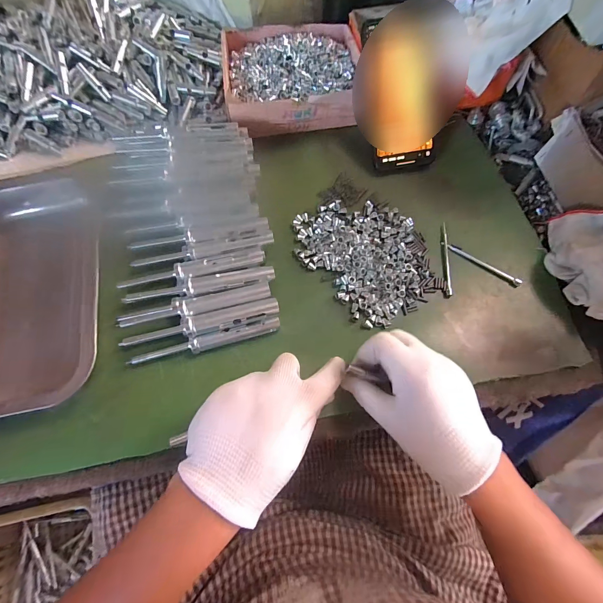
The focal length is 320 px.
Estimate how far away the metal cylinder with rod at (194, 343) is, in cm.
30.7
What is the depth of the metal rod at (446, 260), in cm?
35.0
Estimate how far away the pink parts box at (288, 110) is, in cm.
41.7
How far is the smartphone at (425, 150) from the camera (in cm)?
36.8
